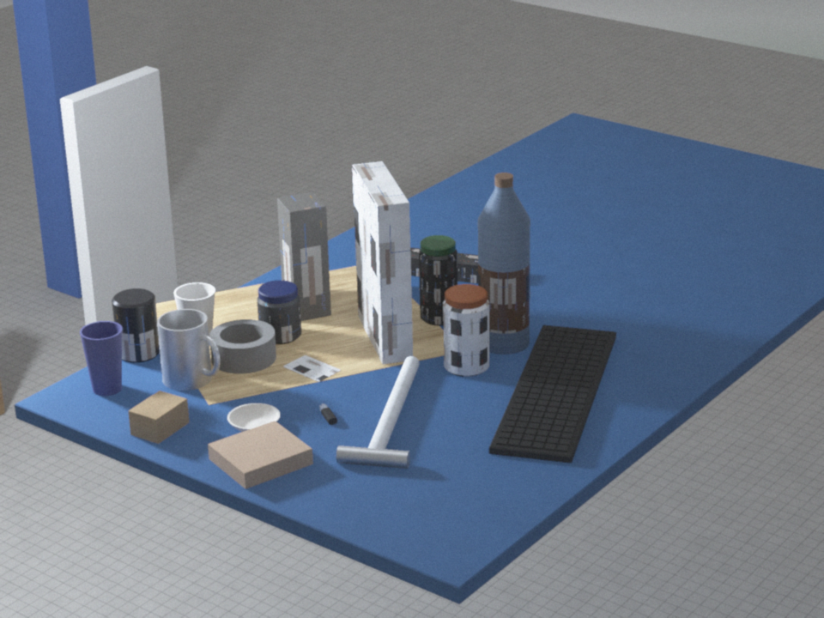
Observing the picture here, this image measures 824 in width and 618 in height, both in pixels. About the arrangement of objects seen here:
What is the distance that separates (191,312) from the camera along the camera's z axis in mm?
3056

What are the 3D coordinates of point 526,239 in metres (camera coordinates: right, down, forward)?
(0.192, -0.116, 3.053)

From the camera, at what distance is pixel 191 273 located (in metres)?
5.663

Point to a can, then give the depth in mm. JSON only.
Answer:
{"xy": [136, 324], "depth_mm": 3092}

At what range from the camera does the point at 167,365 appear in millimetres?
3022

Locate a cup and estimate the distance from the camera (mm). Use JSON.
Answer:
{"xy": [103, 356], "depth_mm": 2983}

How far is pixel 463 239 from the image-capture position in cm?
356.8

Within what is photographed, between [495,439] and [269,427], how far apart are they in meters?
0.355

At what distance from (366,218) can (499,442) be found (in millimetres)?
489

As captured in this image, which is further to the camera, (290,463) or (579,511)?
(579,511)

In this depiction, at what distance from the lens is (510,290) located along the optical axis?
3.073m

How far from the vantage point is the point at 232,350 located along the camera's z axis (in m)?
3.063

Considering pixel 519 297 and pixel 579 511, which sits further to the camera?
pixel 579 511

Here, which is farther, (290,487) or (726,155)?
(726,155)

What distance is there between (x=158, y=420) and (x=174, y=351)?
175mm

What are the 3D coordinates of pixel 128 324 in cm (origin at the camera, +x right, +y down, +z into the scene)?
(-48.1, 2.7, 309.2)

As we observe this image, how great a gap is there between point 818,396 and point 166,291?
174.5 cm

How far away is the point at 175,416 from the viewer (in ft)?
9.510

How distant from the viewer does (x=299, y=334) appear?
3.189 meters
